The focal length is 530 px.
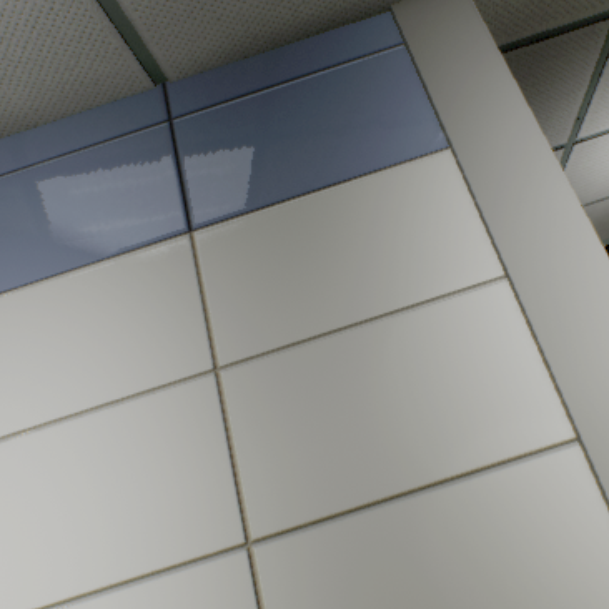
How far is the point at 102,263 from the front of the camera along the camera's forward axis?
6.26 ft

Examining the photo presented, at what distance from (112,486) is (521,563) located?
115 centimetres

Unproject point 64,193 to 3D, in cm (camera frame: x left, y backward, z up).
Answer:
(87, -205, 41)

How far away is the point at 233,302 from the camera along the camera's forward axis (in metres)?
1.74

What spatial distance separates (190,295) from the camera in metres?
1.79

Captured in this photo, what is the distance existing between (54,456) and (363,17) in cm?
187

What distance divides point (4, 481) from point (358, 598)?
1.10m

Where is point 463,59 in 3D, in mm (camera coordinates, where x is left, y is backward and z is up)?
(-575, -1823, 882)

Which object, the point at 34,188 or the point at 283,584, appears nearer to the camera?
the point at 283,584

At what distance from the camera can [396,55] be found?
1.92 meters

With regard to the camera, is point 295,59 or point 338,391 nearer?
point 338,391

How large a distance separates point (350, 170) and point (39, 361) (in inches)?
47.0

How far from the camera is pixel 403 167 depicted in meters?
1.76

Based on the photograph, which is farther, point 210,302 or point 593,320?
point 210,302

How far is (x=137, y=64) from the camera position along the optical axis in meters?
2.01

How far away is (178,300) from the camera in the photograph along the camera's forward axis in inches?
70.5

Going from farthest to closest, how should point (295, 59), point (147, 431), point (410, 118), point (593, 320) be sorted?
point (295, 59) → point (410, 118) → point (147, 431) → point (593, 320)

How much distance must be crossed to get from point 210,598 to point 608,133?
3.30 meters

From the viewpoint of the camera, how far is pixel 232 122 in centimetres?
199

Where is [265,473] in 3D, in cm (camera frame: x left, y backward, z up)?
(10, -154, -47)

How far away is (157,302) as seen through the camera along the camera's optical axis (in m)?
1.81

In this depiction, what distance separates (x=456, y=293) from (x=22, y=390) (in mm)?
1401

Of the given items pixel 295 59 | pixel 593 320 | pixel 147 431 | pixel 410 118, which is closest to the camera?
pixel 593 320
